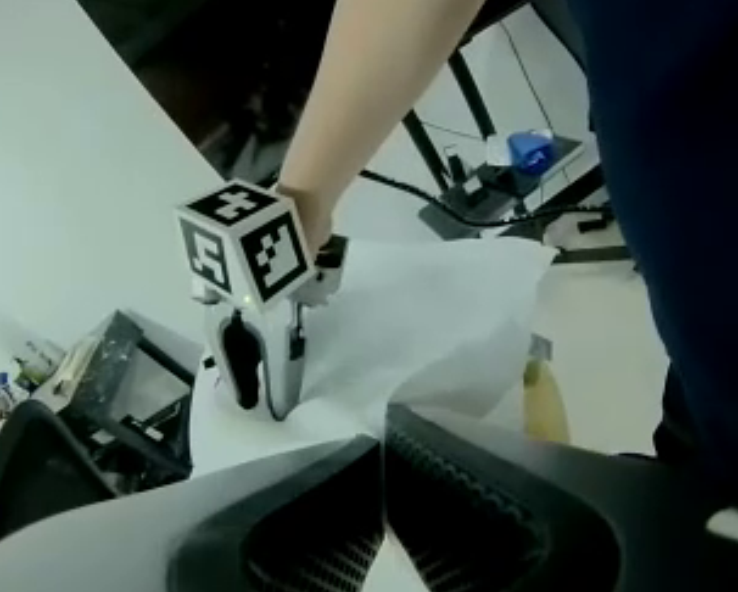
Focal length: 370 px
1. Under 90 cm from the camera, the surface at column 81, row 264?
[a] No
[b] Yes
[a]
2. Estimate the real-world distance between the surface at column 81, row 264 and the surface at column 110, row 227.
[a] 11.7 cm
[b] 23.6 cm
[b]
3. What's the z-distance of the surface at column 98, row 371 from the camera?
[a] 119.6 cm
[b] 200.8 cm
[a]
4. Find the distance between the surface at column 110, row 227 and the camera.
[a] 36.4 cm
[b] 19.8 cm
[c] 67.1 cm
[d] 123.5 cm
[d]
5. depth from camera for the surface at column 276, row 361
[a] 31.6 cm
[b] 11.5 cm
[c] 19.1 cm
[a]
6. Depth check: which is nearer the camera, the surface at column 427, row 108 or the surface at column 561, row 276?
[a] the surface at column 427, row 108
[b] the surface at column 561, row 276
[a]
